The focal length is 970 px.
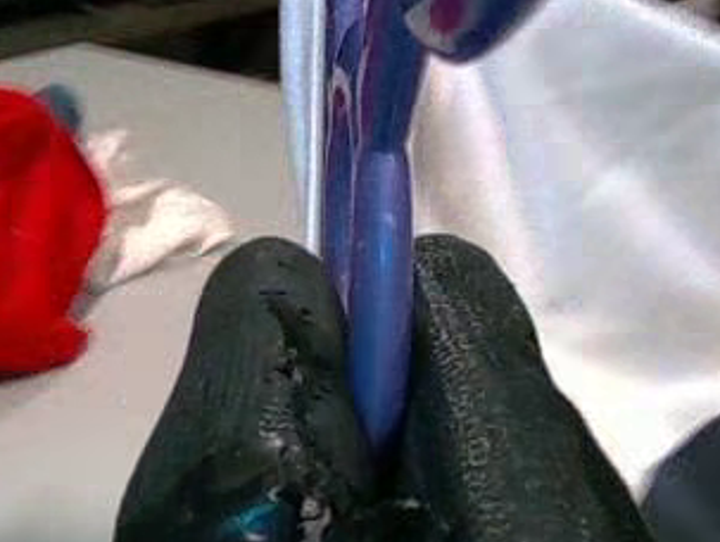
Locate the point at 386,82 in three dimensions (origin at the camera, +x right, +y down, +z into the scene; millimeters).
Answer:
(2, -15, 78)

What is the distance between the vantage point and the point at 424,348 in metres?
0.075

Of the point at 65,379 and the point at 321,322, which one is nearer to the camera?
the point at 321,322

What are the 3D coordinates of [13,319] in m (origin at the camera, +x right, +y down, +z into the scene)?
(-0.185, 0.026, 0.499)

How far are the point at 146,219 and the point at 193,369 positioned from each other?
607 mm

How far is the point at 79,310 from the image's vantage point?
0.573m

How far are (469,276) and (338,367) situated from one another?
1.4cm

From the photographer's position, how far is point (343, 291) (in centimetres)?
8.1

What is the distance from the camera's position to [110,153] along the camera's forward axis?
30.65 inches

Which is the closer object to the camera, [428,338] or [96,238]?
[428,338]

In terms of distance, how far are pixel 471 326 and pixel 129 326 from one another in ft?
1.638

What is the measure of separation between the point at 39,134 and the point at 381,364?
21.86 inches

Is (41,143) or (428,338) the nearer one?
(428,338)

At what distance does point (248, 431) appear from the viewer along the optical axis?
0.202 feet

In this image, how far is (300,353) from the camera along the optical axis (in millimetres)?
70

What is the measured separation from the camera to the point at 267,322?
0.072 m

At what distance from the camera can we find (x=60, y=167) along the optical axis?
588 millimetres

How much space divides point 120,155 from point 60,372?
12.55 inches

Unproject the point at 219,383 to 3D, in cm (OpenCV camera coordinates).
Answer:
(-1.0, 0.8, 6.6)

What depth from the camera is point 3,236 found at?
527 mm
